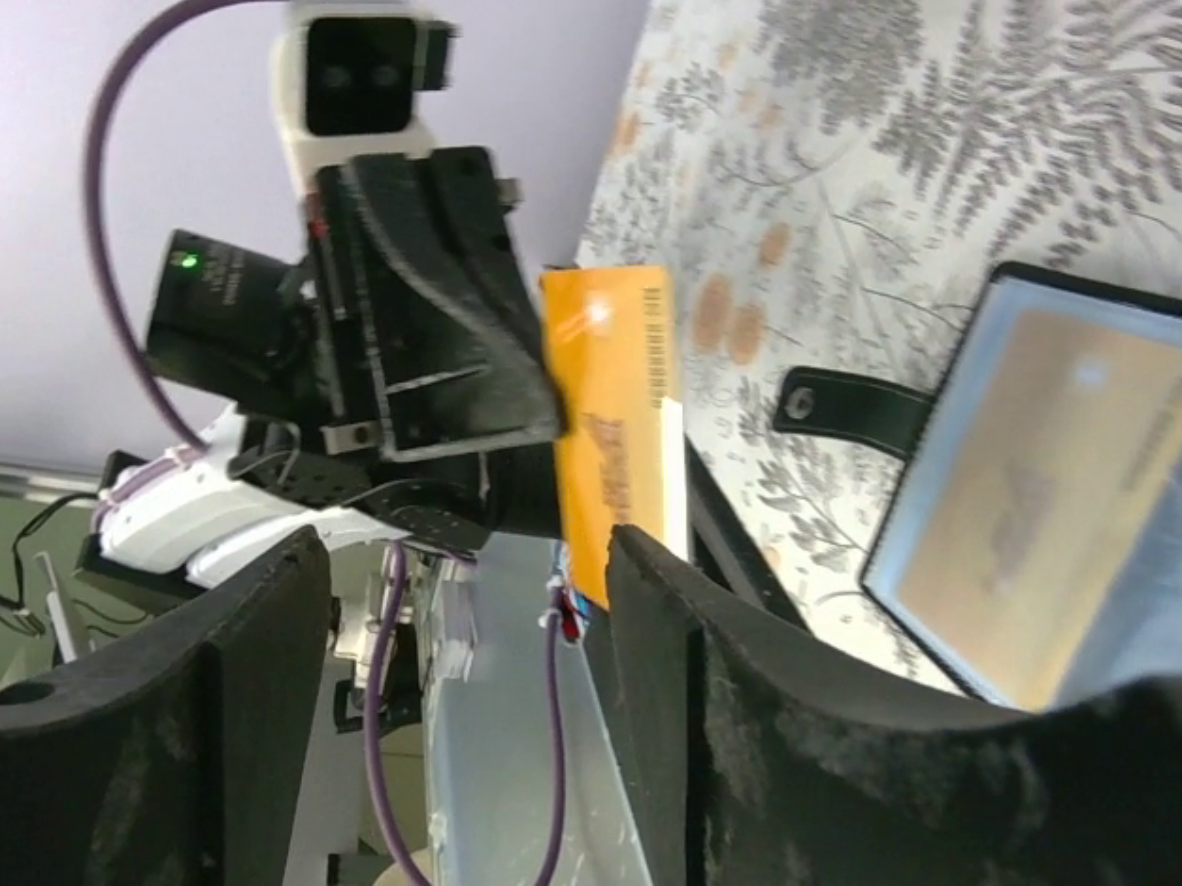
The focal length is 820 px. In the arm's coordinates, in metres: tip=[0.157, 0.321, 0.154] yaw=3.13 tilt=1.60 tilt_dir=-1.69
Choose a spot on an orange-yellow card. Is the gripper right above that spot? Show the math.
Orange-yellow card: at (611, 306)
Where the gripper would land: (1096, 638)
Offset right in the image ~ 0.022 m (as if seen from straight overhead; perspective puts the point's pixel left of the landing spot)
Offset up in the image ~ 0.052 m
Image right, in the arm's axes = (cos(yaw), sin(yaw)) = (cos(3.13), sin(3.13)) = (-1.000, 0.012)
Image up, in the arm's axes = (-sin(yaw), cos(yaw)) = (-0.012, -1.000)
Move = offset right * image right + offset up * image up = 0.022 * (-1.000, 0.012) + 0.052 * (-0.012, -1.000) = (-0.023, -0.052) m
Target = tip + move = (0.157, 0.321) + (-0.023, -0.052) = (0.134, 0.269) m
Distance to move = sqrt((-0.023)**2 + (-0.052)**2) = 0.057 m
Lined up (within 0.02 m)? 0.057 >= 0.02, so no
